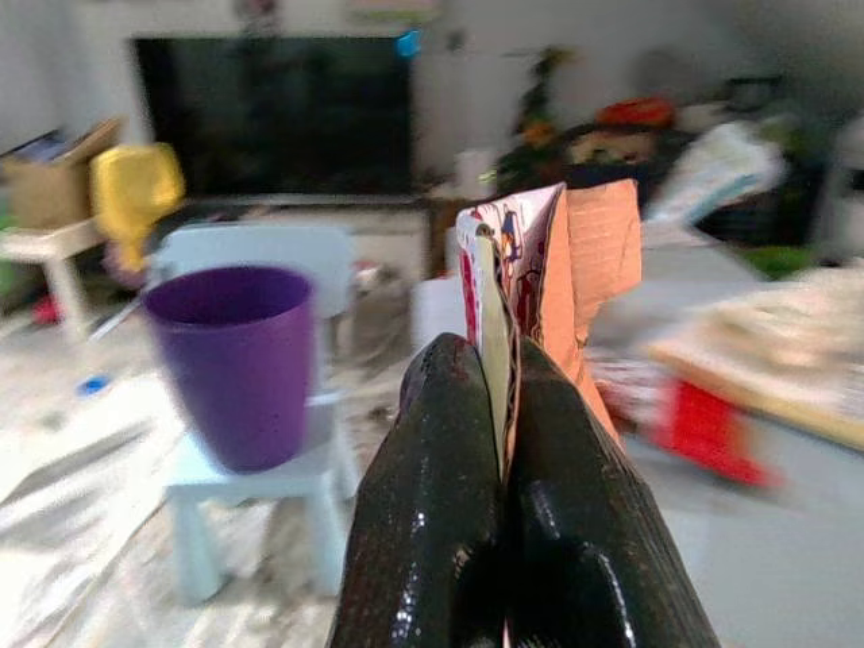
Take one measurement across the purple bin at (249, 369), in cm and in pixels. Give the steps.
Actual size ~ 21.8 cm
Endpoints: (169, 369), (309, 369)
Size in the image = 309 - 169 = 140 px
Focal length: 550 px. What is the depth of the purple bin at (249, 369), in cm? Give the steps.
Depth = focal length * actual size / size in the image = 550 * 21.8 / 140 = 85.6 cm
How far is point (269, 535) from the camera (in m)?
1.19
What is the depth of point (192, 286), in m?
0.99
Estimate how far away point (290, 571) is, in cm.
110.3
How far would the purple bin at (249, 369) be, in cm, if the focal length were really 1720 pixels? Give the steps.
Depth = focal length * actual size / size in the image = 1720 * 21.8 / 140 = 267.8 cm
